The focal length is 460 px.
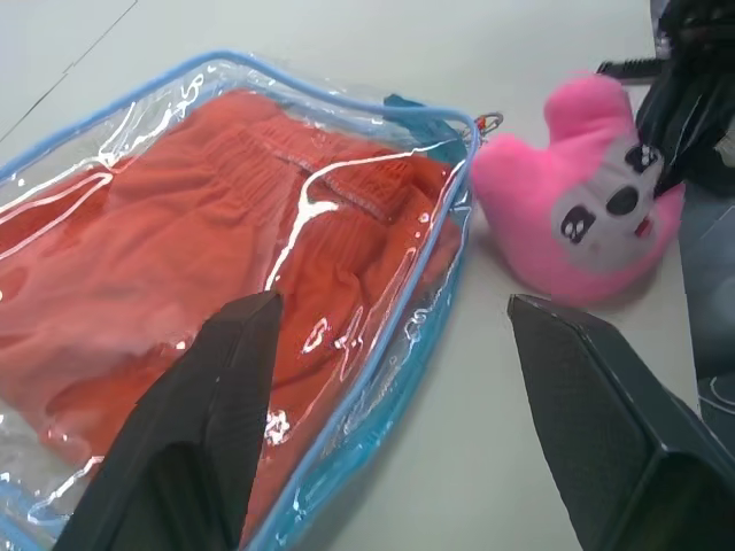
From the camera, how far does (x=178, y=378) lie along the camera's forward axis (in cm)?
6.5

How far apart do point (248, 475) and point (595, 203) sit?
0.188 meters

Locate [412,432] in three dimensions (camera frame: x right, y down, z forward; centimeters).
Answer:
(2.0, 6.7, 19.6)

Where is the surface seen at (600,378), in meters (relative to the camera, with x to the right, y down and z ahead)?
(0.034, 0.015, 0.066)

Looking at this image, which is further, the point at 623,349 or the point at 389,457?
the point at 389,457

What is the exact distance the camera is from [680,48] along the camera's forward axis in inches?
8.59

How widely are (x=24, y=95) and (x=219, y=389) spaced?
17.63 inches

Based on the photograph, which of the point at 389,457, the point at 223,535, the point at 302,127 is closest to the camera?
the point at 223,535

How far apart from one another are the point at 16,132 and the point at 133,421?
39.6 cm

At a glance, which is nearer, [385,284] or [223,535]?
[223,535]

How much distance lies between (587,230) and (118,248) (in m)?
0.228

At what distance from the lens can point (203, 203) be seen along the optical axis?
0.245m

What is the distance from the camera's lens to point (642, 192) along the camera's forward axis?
0.663 feet

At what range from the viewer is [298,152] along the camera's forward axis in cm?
25.6

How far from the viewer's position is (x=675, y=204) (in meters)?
0.216

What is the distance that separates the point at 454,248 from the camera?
0.766 ft

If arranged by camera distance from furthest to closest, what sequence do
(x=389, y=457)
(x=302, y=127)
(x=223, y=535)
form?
(x=302, y=127), (x=389, y=457), (x=223, y=535)

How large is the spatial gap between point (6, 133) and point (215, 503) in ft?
1.342

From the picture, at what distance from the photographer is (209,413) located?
0.060m

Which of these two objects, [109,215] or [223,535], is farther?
[109,215]

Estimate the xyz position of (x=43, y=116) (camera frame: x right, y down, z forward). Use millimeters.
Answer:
(-261, -130, 359)

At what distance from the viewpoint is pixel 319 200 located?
0.767 feet

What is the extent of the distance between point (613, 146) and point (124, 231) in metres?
0.243
